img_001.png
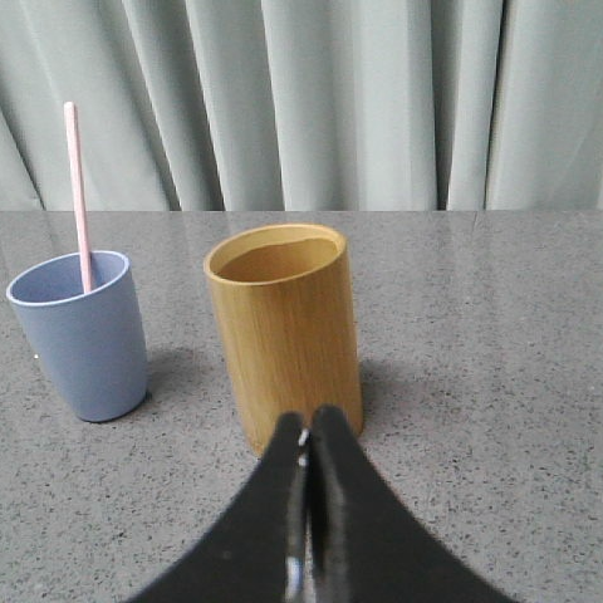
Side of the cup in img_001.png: left.
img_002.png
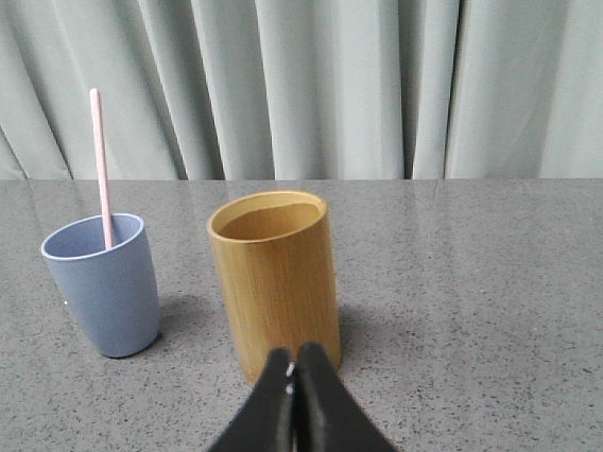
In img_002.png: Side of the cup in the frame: left.
